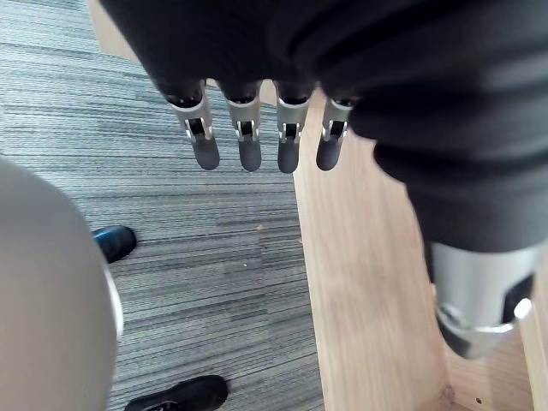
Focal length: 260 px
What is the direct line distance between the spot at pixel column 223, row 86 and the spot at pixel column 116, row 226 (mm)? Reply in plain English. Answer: 519 mm or so.
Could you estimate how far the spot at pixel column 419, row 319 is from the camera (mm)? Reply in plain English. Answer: It's 701 mm away.
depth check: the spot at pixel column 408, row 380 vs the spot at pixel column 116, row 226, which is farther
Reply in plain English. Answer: The spot at pixel column 408, row 380.
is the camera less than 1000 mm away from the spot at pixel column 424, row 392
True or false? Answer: true
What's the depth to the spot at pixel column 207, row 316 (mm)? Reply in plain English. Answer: Close to 563 mm.
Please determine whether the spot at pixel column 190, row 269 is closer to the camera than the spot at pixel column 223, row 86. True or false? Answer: false
